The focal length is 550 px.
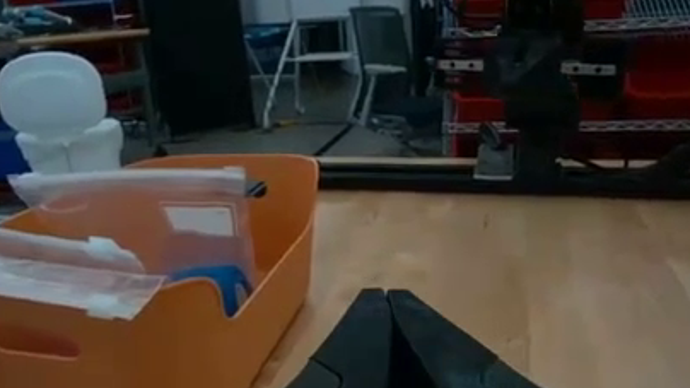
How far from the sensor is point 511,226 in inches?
24.61

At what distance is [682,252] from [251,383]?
432mm

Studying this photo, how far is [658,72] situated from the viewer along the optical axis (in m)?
1.947

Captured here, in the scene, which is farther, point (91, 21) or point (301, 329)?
point (91, 21)

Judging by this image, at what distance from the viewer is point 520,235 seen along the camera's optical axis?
1.978 feet

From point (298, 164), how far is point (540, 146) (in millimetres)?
364

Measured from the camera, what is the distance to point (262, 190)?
1.676 feet

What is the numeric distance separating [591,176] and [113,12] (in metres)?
4.505

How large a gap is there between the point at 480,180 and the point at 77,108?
2.091 metres

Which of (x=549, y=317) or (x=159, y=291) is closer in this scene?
(x=159, y=291)

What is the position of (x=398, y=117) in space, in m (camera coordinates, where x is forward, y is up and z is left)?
(3.165, 0.432, -0.303)

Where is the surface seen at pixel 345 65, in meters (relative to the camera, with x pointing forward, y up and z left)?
(5.055, 1.152, -0.005)

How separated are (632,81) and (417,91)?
1361mm

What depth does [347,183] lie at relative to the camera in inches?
31.11

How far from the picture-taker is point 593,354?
391 mm

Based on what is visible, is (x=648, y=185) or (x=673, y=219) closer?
(x=673, y=219)

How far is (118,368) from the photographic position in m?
0.274

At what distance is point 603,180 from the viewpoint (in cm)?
69.8

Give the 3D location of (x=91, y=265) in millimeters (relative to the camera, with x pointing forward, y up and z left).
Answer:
(263, -35, 123)

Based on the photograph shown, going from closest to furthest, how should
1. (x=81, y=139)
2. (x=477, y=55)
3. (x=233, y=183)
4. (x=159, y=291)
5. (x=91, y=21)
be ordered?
(x=159, y=291), (x=233, y=183), (x=477, y=55), (x=81, y=139), (x=91, y=21)

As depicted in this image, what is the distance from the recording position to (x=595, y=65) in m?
0.539

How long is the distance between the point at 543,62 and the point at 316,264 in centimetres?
29.5

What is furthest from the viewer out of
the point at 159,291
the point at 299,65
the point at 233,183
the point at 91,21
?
the point at 299,65
